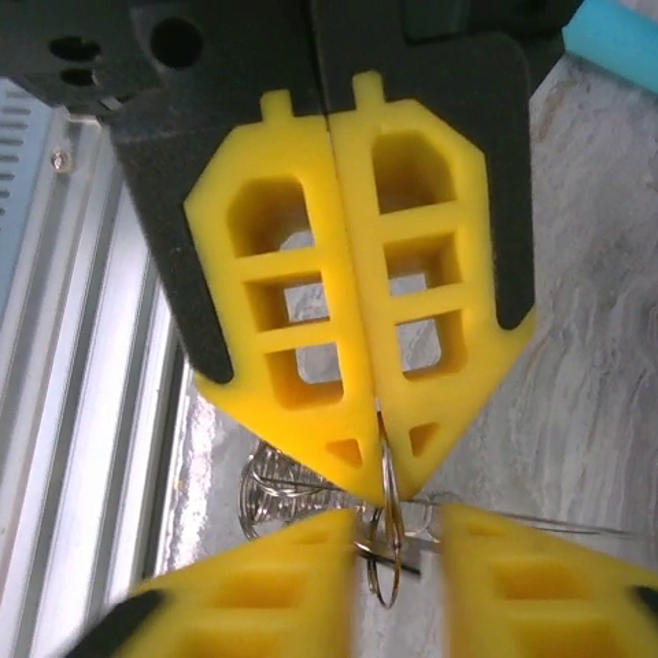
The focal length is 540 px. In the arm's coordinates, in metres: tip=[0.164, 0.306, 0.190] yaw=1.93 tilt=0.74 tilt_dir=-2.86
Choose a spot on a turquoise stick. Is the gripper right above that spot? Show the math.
Turquoise stick: pixel (654, 55)
Where the gripper would land: (374, 508)
Gap right in the image ≈ 0.162 m
Gap up in the image ≈ 0.243 m
Image right, in the arm's axes = (cos(yaw), sin(yaw)) = (cos(1.93), sin(1.93)) = (-0.352, 0.936)
Image up, in the arm's axes = (-sin(yaw), cos(yaw)) = (-0.936, -0.352)
Move = gap right · image right + gap up · image up = 0.162 · (-0.352, 0.936) + 0.243 · (-0.936, -0.352) = (-0.284, 0.066) m
Goal = tip + move = (0.164, 0.306) + (-0.284, 0.066) = (-0.120, 0.372) m
Length of the move = √((-0.284)² + 0.066²) = 0.292 m
Lined up (within 0.02 m)? 0.292 ≥ 0.02, so no
